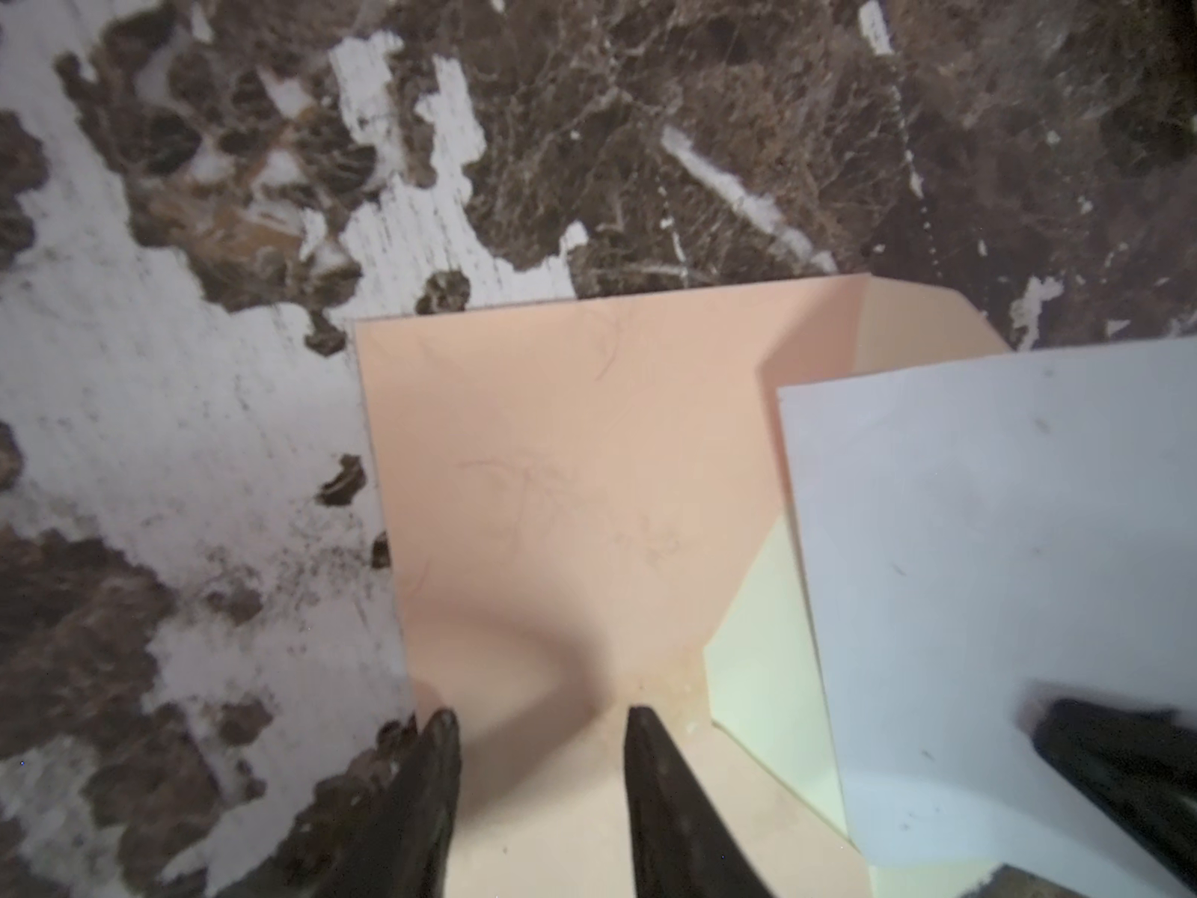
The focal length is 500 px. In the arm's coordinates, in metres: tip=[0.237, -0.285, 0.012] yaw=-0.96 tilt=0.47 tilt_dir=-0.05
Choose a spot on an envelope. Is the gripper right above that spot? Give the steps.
Envelope: pixel (577, 428)
Going straight down, the gripper lands at: (526, 716)
Offset right in the picture ~ 0.010 m
Offset up in the picture ~ 0.054 m
Picture right, in the arm's axes = (cos(yaw), sin(yaw)) = (cos(-0.96), sin(-0.96)) = (0.574, -0.819)
Picture up, in the arm's axes = (-sin(yaw), cos(yaw)) = (0.819, 0.574)
Move = offset right * picture right + offset up * picture up = 0.010 * (0.574, -0.819) + 0.054 * (0.819, 0.574) = (0.050, 0.023) m
New position = tip + move = (0.237, -0.285) + (0.050, 0.023) = (0.287, -0.262) m
Distance to move = sqrt(0.050**2 + 0.023**2) = 0.055 m
Lined up (within 0.02 m)? 0.055 >= 0.02, so no
